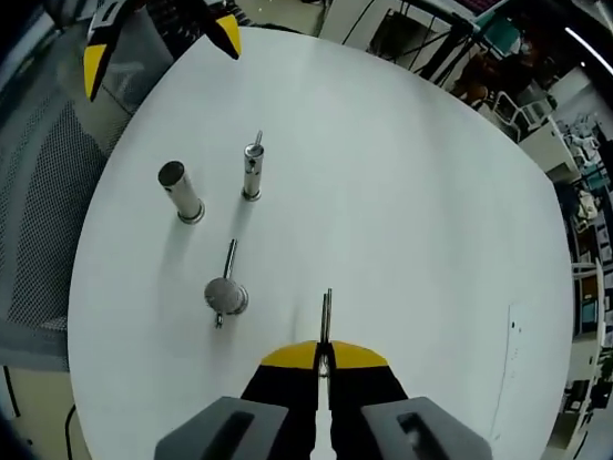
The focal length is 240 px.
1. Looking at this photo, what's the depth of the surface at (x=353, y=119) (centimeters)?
Approximately 27.2 cm.
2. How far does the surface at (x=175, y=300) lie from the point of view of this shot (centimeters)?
The camera is 16.5 cm from the surface at (x=175, y=300).
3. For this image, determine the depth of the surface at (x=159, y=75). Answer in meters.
Roughly 0.236 m from the viewpoint.
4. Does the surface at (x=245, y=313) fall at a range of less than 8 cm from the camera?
no
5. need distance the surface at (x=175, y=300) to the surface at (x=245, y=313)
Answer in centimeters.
They're about 6.0 cm apart.
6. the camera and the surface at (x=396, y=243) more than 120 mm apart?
yes
